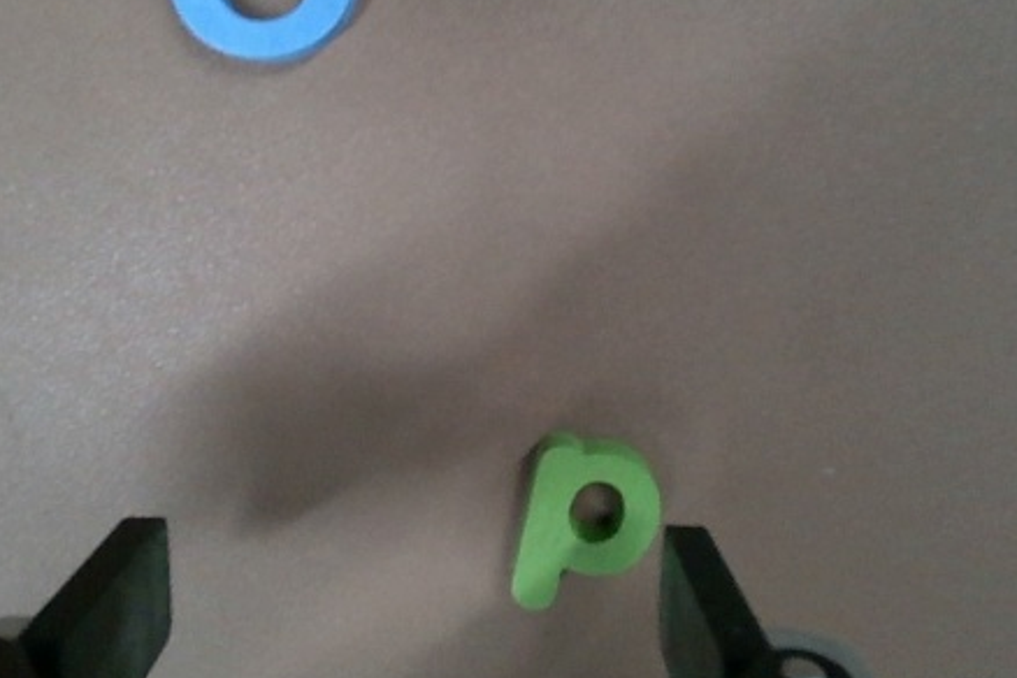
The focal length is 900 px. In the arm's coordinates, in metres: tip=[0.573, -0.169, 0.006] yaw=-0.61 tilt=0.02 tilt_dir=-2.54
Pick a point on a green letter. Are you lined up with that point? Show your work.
Green letter: at (560, 546)
Where the gripper would land: (419, 546)
Gap right in the image ≈ 0.027 m
Gap up in the image ≈ 0.004 m
Image right, in the arm's axes = (cos(yaw), sin(yaw)) = (cos(-0.61), sin(-0.61)) = (0.820, -0.573)
Image up, in the arm's axes = (-sin(yaw), cos(yaw)) = (0.573, 0.820)
Move = gap right * image right + gap up * image up = 0.027 * (0.820, -0.573) + 0.004 * (0.573, 0.820) = (0.024, -0.012) m
New position = tip + move = (0.573, -0.169) + (0.024, -0.012) = (0.597, -0.181) m
Distance to move = sqrt(0.024^2 + (-0.012)^2) = 0.027 m
Lined up (within 0.02 m)? 0.027 >= 0.02, so no
